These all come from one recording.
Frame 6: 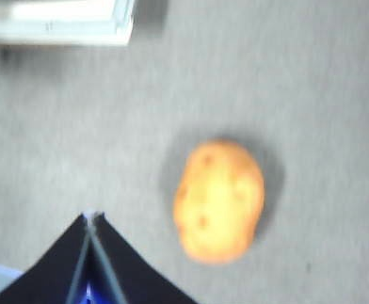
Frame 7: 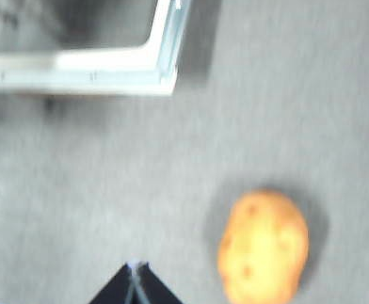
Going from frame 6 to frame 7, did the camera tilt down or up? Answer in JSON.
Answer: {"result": "up"}
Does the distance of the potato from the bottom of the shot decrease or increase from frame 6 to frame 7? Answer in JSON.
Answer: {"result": "decrease"}
